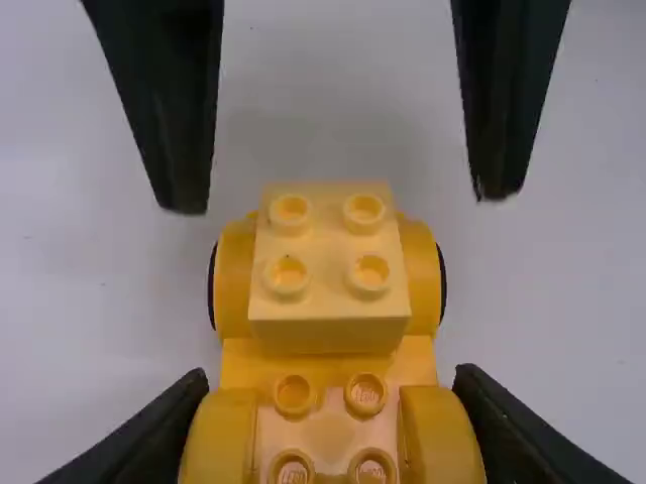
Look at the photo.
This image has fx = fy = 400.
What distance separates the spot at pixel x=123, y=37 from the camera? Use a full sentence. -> Seen from the camera, the spot at pixel x=123, y=37 lies at a depth of 68 mm.
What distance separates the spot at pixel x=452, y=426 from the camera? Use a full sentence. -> Seen from the camera, the spot at pixel x=452, y=426 lies at a depth of 71 mm.
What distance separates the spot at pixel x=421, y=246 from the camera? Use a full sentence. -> Seen from the camera, the spot at pixel x=421, y=246 lies at a depth of 98 mm.
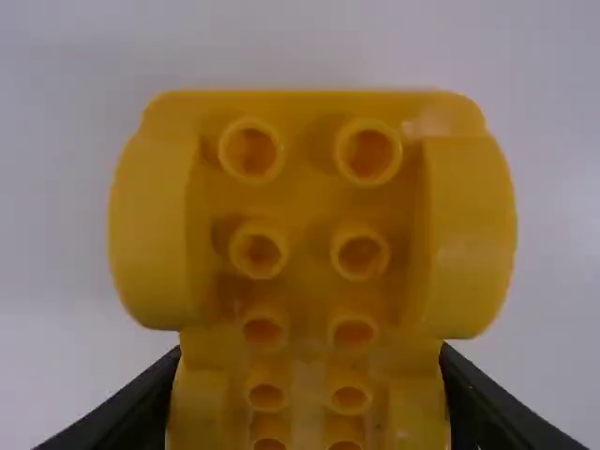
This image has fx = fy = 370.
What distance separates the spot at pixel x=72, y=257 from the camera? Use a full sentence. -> Seen from the camera, the spot at pixel x=72, y=257 lies at a depth of 150 mm.
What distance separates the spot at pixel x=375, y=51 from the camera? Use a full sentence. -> Seen from the camera, the spot at pixel x=375, y=51 lies at a depth of 125 mm.
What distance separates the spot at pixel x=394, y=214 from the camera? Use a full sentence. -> Seen from the camera, the spot at pixel x=394, y=214 lies at a depth of 61 mm.
